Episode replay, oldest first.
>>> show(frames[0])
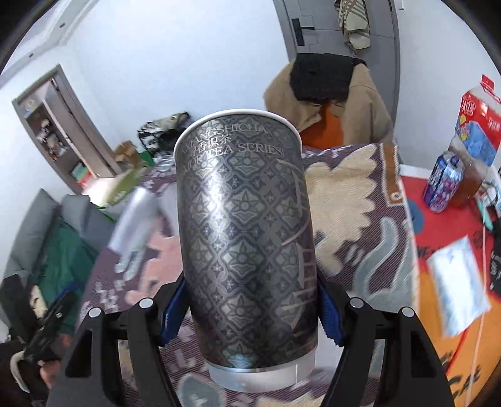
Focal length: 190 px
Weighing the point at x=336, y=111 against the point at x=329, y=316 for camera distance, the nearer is the point at x=329, y=316.
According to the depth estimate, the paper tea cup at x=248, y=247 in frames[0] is 79 mm from the camera.
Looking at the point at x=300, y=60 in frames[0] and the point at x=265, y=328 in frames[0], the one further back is the point at x=300, y=60 in frames[0].
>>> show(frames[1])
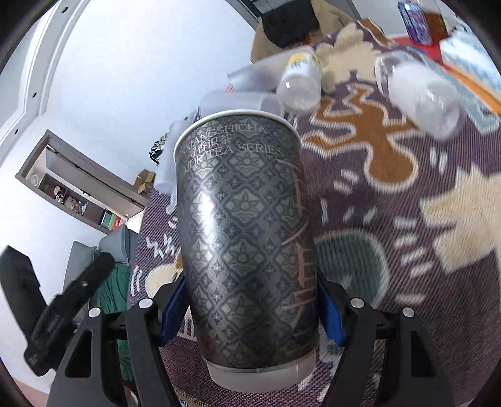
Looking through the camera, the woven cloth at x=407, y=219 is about 118 mm away.
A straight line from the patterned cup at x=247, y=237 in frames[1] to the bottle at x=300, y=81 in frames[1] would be 241 mm long.
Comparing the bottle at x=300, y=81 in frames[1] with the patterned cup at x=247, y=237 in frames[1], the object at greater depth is the bottle.
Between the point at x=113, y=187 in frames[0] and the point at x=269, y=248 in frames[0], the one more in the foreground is the point at x=269, y=248 in frames[0].
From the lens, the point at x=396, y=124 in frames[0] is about 1183 mm away.
